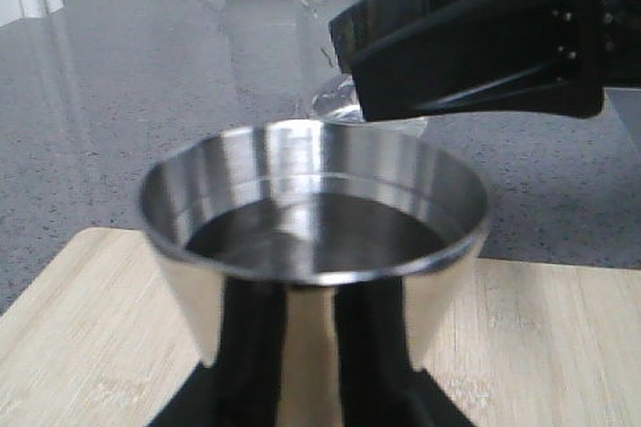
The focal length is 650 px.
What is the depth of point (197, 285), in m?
0.07
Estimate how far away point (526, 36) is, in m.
0.19
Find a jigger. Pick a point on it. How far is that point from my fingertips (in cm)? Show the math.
Where the fingertips would meet: at (308, 393), depth ≈ 11.6 cm
Jigger: at (317, 245), depth ≈ 10.5 cm
Forward = object depth − fingertip depth = 10.5 − 11.6 = -1.1 cm
Right of the fingertips ≈ 0.1 cm
Down from the fingertips ≈ -2.7 cm
Straight-line distance = √(forward² + right² + down²) = √((-1.1)² + 0.1² + (-2.7)²) = 2.9 cm
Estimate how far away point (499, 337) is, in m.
0.25
